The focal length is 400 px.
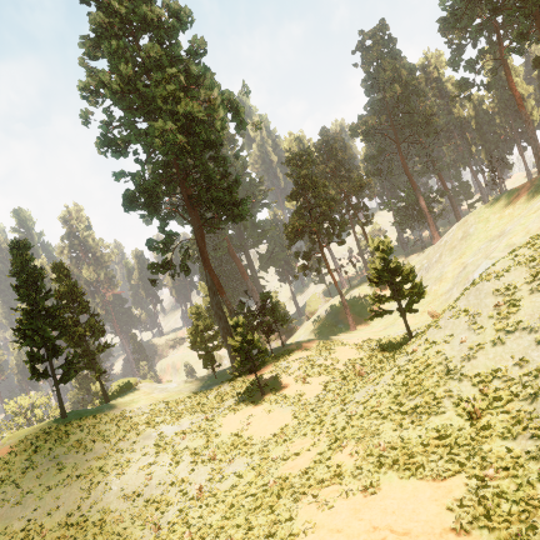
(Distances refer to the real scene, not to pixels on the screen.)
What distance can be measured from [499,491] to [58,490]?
87.2 ft

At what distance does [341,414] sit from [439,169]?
62275mm

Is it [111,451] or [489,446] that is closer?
[489,446]

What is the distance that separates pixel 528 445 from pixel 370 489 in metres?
5.07

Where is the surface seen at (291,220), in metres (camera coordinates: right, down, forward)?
(2.56, -6.16, 50.34)

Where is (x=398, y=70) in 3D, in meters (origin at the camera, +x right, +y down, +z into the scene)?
(19.34, -30.45, 62.72)

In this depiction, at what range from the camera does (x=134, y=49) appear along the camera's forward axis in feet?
109

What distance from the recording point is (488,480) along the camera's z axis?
40.1ft

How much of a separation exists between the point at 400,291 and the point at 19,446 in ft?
106

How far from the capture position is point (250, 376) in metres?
35.3

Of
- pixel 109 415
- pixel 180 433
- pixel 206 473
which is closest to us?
pixel 206 473

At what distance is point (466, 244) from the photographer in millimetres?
49934

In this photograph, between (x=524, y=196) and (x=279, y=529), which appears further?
(x=524, y=196)

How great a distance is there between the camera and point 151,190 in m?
33.7

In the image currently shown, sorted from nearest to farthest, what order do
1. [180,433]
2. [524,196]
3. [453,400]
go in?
[453,400] → [180,433] → [524,196]

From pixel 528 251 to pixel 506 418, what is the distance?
31.2 feet

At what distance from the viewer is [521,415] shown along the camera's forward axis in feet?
44.8

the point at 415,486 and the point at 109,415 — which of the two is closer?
the point at 415,486

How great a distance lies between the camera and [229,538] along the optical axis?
15.1 m

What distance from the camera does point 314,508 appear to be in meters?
14.4

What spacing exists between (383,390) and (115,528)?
53.0ft

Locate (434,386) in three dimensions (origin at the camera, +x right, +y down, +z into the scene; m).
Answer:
(6.93, 4.98, 17.43)

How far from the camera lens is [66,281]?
41.8m
